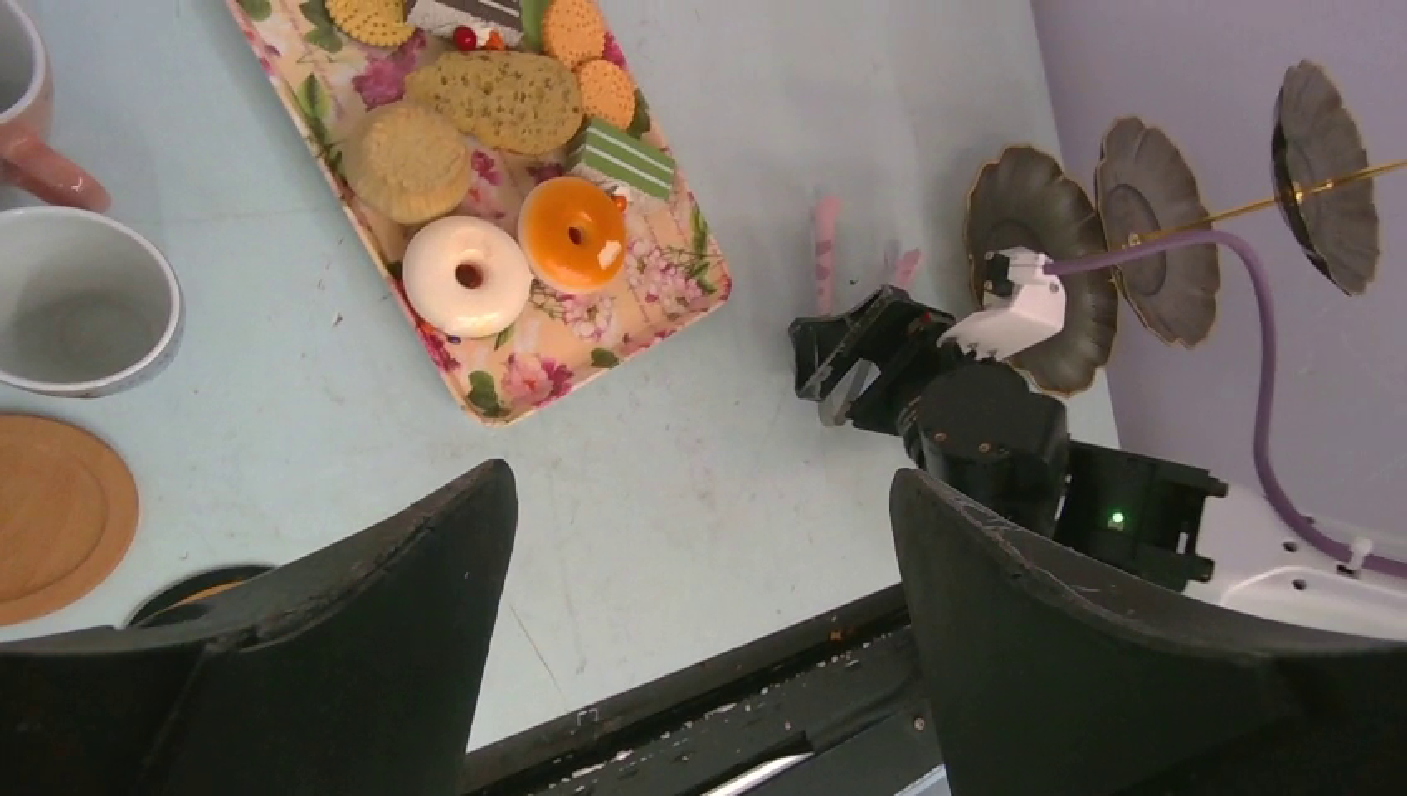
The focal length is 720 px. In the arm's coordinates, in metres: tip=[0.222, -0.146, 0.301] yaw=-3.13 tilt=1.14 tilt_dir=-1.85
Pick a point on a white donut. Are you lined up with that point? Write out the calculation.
White donut: pixel (472, 299)
Going straight down, the gripper lands at: (424, 509)
Gap right in the picture ≈ 0.011 m
Gap up in the picture ≈ 0.113 m
Picture right, in the arm's axes = (cos(yaw), sin(yaw)) = (cos(-3.13), sin(-3.13)) = (-1.000, -0.012)
Picture up, in the arm's axes = (-sin(yaw), cos(yaw)) = (0.012, -1.000)
Move = gap right × picture right + gap up × picture up = 0.011 × (-1.000, -0.012) + 0.113 × (0.012, -1.000) = (-0.010, -0.113) m
Goal = tip + move = (0.222, -0.146) + (-0.010, -0.113) = (0.212, -0.259) m
Length of the move = √((-0.010)² + (-0.113)²) = 0.113 m
Lined up (within 0.02 m)? 0.113 ≥ 0.02, so no
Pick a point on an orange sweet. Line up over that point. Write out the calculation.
Orange sweet: pixel (569, 219)
Going straight down, the gripper lands at: (424, 509)
Gap right in the picture ≈ 0.064 m
Gap up in the picture ≈ 0.170 m
Picture right, in the arm's axes = (cos(yaw), sin(yaw)) = (cos(-3.13), sin(-3.13)) = (-1.000, -0.012)
Picture up, in the arm's axes = (-sin(yaw), cos(yaw)) = (0.012, -1.000)
Move = gap right × picture right + gap up × picture up = 0.064 × (-1.000, -0.012) + 0.170 × (0.012, -1.000) = (-0.062, -0.171) m
Goal = tip + move = (0.222, -0.146) + (-0.062, -0.171) = (0.160, -0.317) m
Length of the move = √((-0.062)² + (-0.171)²) = 0.182 m
Lined up to begin with (within 0.02 m)? 0.182 ≥ 0.02, so no
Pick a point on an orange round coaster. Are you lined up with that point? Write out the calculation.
Orange round coaster: pixel (65, 480)
Going straight down, the gripper lands at: (424, 509)
Gap right in the picture ≈ -0.153 m
Gap up in the picture ≈ 0.011 m
Picture right, in the arm's axes = (cos(yaw), sin(yaw)) = (cos(-3.13), sin(-3.13)) = (-1.000, -0.012)
Picture up, in the arm's axes = (-sin(yaw), cos(yaw)) = (0.012, -1.000)
Move = gap right × picture right + gap up × picture up = -0.153 × (-1.000, -0.012) + 0.011 × (0.012, -1.000) = (0.153, -0.009) m
Goal = tip + move = (0.222, -0.146) + (0.153, -0.009) = (0.375, -0.155) m
Length of the move = √(0.153² + (-0.009)²) = 0.153 m
Lined up (within 0.02 m)? 0.153 ≥ 0.02, so no
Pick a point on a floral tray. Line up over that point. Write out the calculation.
Floral tray: pixel (510, 372)
Going straight down, the gripper lands at: (424, 509)
Gap right in the picture ≈ 0.044 m
Gap up in the picture ≈ 0.081 m
Picture right, in the arm's axes = (cos(yaw), sin(yaw)) = (cos(-3.13), sin(-3.13)) = (-1.000, -0.012)
Picture up, in the arm's axes = (-sin(yaw), cos(yaw)) = (0.012, -1.000)
Move = gap right × picture right + gap up × picture up = 0.044 × (-1.000, -0.012) + 0.081 × (0.012, -1.000) = (-0.043, -0.082) m
Goal = tip + move = (0.222, -0.146) + (-0.043, -0.082) = (0.179, -0.228) m
Length of the move = √((-0.043)² + (-0.082)²) = 0.093 m
Lined up to begin with (within 0.02 m)? 0.093 ≥ 0.02, so no
